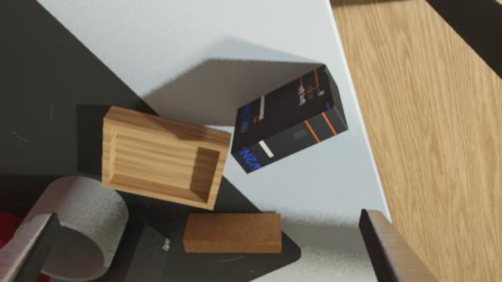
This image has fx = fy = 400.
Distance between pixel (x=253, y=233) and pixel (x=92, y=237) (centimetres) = 11.3
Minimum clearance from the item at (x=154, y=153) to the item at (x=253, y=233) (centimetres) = 1.9
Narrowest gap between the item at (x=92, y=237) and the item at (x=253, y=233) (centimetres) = 4.9
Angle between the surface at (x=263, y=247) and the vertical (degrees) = 90
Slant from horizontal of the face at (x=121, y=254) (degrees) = 90
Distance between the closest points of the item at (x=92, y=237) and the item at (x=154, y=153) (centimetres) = 1.3
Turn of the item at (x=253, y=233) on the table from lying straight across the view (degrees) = 3
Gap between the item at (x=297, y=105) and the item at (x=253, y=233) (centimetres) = 8.0
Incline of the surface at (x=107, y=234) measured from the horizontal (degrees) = 90
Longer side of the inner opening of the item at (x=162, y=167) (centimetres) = 7.1
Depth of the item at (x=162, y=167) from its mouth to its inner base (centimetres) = 1.1
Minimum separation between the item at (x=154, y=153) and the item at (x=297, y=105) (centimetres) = 1.3
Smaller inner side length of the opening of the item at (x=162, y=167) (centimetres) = 5.0
